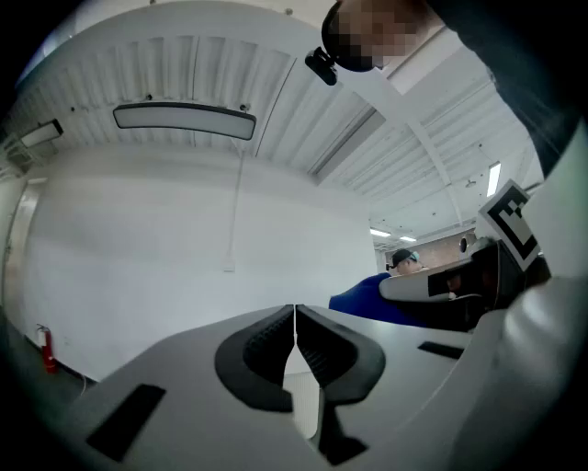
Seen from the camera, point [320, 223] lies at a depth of 1.603m.
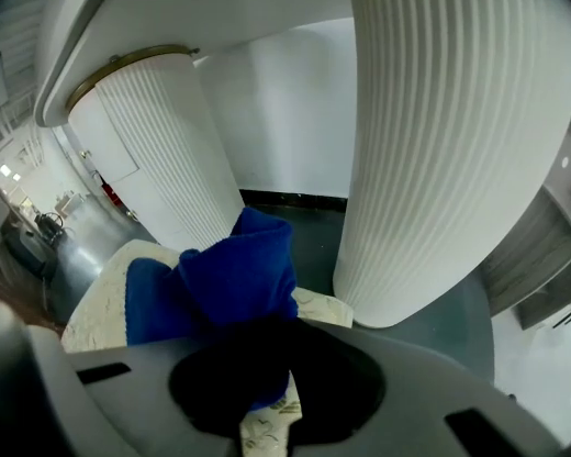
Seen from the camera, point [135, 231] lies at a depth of 0.990m.
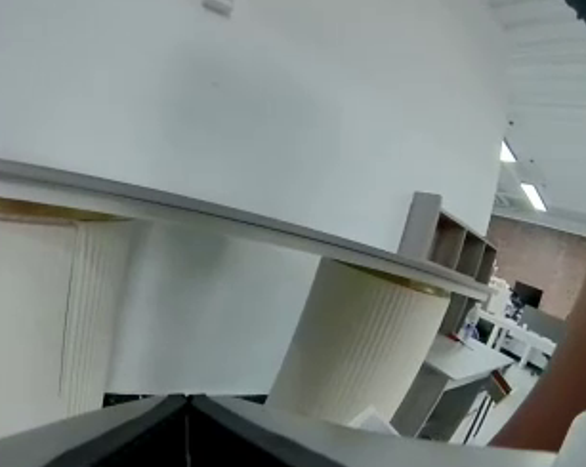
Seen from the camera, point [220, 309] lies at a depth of 0.886m.
